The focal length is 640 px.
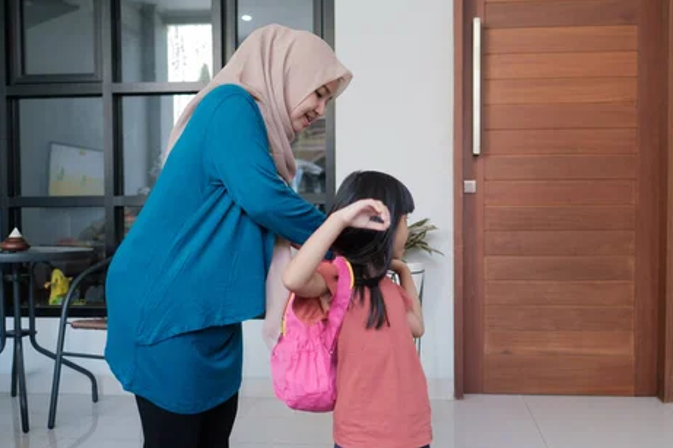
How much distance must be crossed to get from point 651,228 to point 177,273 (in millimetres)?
2640

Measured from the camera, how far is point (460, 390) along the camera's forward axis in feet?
10.1

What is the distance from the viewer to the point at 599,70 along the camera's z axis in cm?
310

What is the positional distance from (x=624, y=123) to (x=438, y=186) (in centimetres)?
97

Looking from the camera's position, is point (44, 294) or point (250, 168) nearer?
point (250, 168)

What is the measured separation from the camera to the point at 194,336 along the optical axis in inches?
50.0

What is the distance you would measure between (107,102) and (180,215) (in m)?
2.37

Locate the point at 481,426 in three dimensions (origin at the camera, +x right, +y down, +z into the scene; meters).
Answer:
(0.61, 0.86, 2.67)

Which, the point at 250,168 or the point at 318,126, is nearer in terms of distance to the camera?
the point at 250,168

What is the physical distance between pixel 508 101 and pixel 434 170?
52 centimetres

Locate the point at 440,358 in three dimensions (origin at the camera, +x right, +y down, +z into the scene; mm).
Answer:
(508, 658, 3100)

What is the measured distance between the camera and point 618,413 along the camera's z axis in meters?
2.84

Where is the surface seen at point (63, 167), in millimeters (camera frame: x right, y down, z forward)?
(-1470, -306, 3484)

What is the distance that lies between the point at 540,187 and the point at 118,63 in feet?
7.48

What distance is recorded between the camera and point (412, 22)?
121 inches

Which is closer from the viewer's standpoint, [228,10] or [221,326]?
[221,326]

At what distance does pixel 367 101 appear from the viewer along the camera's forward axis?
311 cm

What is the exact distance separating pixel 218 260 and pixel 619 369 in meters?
2.58

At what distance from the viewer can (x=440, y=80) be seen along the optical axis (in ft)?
10.1

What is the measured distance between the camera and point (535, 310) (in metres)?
3.15

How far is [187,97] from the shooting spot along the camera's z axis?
11.1 feet
